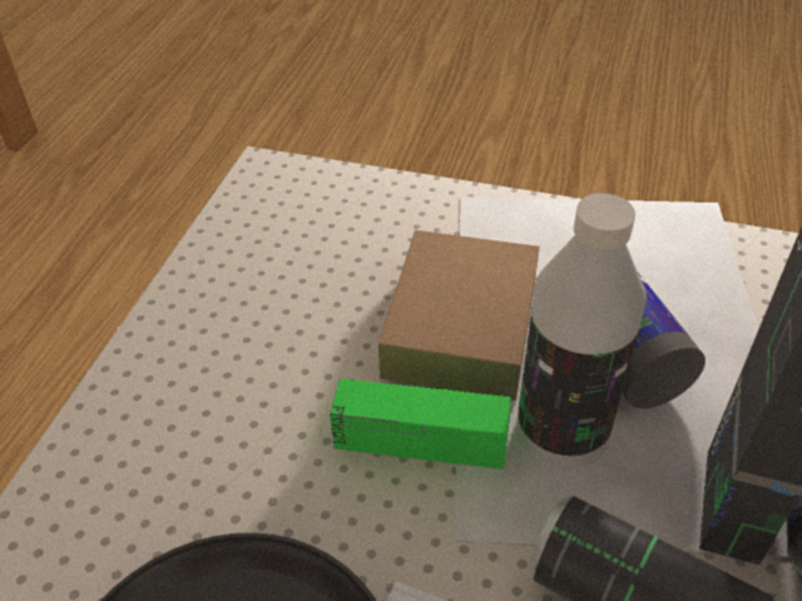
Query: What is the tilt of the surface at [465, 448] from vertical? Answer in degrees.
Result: 0
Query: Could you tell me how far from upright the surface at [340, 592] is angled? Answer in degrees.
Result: 59
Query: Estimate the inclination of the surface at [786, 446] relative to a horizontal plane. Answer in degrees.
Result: 90
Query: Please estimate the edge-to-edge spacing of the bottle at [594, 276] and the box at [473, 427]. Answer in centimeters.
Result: 0.6
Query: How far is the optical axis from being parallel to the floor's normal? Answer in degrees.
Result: 45
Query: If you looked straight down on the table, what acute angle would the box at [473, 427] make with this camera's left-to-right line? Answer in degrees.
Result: 9
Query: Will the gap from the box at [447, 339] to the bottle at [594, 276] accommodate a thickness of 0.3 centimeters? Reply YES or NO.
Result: YES.
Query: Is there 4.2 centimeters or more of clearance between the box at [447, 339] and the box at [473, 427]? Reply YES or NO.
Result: NO.
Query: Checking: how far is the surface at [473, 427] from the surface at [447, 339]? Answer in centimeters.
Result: 7.4
